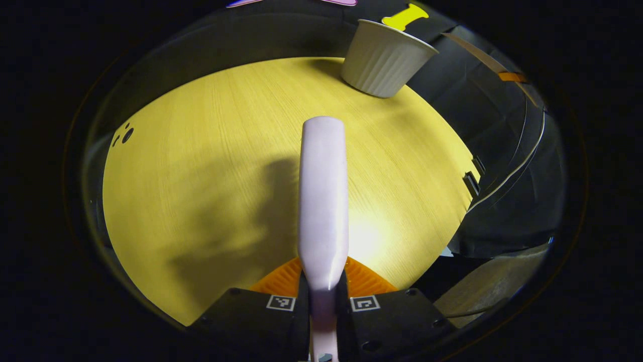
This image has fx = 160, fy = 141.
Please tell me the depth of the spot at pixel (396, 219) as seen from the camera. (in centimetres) 21.4 cm
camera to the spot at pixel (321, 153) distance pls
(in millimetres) 108 mm
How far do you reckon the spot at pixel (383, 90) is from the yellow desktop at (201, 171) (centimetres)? 37.1 cm
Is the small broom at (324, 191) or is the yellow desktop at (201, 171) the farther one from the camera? The yellow desktop
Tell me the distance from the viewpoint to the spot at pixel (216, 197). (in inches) 6.7 in
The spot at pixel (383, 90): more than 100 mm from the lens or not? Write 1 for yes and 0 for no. 1
